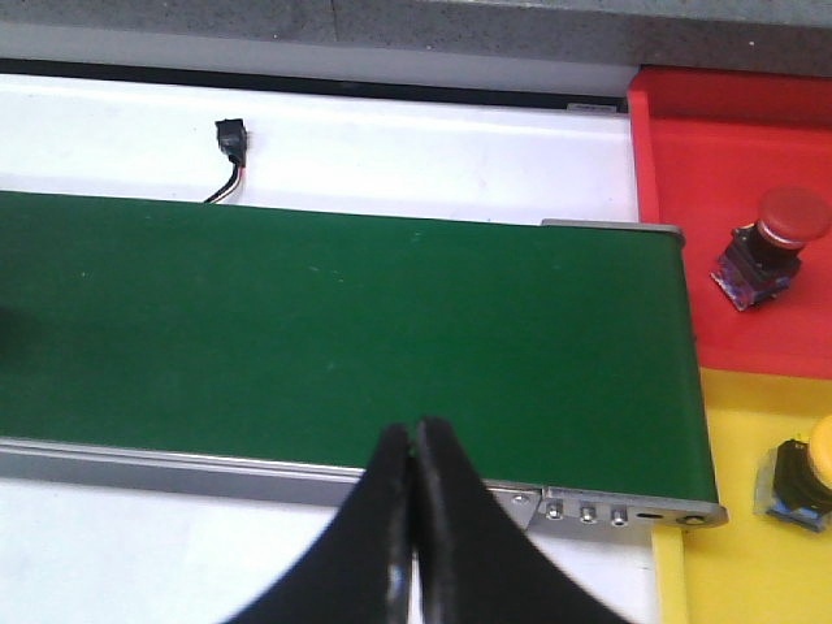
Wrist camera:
Prompt: If the image were mirrored left to right before planning, on which side, left or right, would the yellow button at 822,432 appear?
Response: Left.

Prompt: Rejecting the object shown lower in the frame, which of the red button at 796,213 or the yellow button at 822,432 would be chosen?
Response: The red button.

Prompt: With columns numbered from the right edge, is the column shift that would bring the yellow tray at 758,568 to the centre negative or positive?
Response: Positive.

Prompt: Should a rope on the yellow button at 822,432 be pulled rightwards to centre it in the frame?
Response: No.

